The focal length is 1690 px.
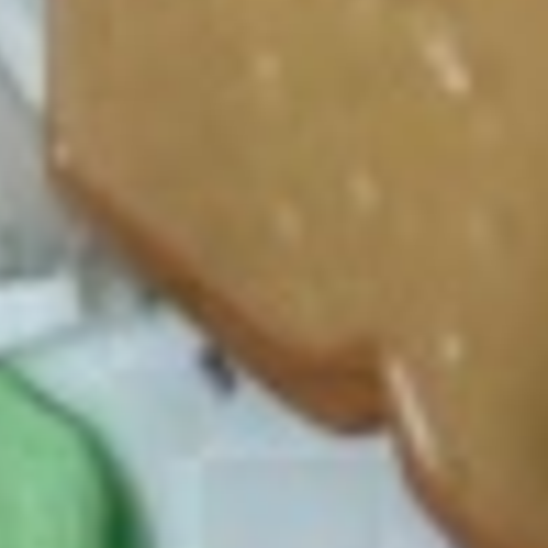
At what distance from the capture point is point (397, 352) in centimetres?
10.0

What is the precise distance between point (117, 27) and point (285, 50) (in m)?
0.026

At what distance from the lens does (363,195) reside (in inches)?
3.97

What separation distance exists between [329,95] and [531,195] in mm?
19

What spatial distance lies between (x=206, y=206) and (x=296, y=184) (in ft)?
0.042

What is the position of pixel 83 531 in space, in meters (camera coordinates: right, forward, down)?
(-0.018, 0.165, 0.025)

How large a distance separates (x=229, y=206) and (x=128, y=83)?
0.017 meters

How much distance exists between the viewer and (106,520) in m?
0.165

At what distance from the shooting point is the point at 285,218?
10.9 centimetres

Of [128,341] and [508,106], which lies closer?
[508,106]

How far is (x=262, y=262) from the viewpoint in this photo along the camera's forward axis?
11.3 centimetres

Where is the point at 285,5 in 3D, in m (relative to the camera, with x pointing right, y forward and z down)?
(0.001, 0.106, -0.017)

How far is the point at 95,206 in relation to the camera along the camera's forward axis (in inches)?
5.41

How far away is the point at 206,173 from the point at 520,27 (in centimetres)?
3.6

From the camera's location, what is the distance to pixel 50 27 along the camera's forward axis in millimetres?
141

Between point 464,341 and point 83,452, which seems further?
point 83,452

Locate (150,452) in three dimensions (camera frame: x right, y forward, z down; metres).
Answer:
(-0.012, 0.164, 0.017)

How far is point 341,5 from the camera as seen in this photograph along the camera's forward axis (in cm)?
10.0

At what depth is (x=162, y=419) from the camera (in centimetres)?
16.2

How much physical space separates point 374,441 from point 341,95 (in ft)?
0.143
